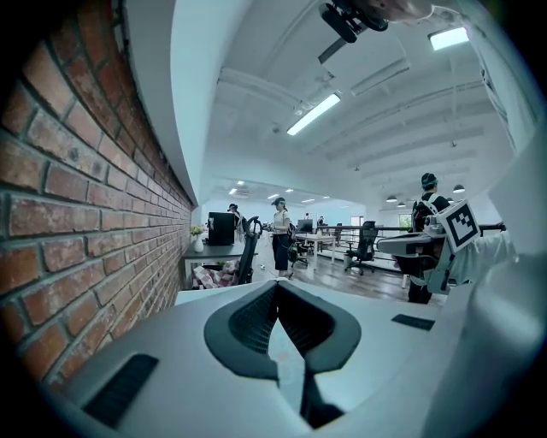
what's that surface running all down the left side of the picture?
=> a brick wall
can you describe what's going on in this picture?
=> it's a wide fisheye view of a bright, open room with white ceilings and long lights, seen over a gripper with dark jaws. a few people are standing around among desks, office chairs and equipment. there's wood-look flooring further back.
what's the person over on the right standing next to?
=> a device with a black and white square marker on it
Point x=277, y=330 further away than the person at x=279, y=236?
=> No
